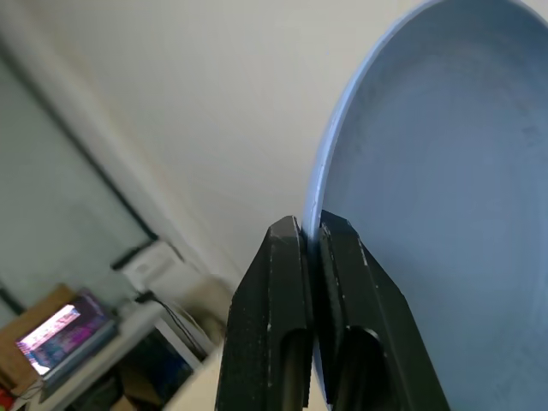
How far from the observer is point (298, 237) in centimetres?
7.8

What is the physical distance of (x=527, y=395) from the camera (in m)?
0.15

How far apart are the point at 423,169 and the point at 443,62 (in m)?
0.04

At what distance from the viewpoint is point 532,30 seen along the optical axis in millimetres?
136

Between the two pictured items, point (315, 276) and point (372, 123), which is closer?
point (315, 276)

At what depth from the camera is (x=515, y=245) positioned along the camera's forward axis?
0.17 m

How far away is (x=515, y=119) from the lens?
0.16 meters

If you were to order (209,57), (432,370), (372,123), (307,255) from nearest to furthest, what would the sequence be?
(432,370) → (307,255) → (372,123) → (209,57)

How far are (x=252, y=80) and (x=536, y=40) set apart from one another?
0.75 m

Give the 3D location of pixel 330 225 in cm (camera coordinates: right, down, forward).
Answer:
(1.5, 0.5, 8.1)

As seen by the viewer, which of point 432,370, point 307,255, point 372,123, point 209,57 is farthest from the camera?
point 209,57

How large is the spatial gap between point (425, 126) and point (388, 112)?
0.076 feet

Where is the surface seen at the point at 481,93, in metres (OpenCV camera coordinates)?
(0.094, -0.049, 0.148)

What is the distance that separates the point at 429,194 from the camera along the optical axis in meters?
0.14

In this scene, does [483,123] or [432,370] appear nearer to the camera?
[432,370]

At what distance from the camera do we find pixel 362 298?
2.54 inches

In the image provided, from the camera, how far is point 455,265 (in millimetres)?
143

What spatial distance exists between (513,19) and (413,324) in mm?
135

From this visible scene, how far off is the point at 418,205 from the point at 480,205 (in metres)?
0.04

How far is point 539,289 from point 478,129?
8.7 centimetres

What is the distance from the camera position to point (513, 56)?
145 millimetres

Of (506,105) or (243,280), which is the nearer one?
(243,280)

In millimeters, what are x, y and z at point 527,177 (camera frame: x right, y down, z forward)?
(129, -13, 166)
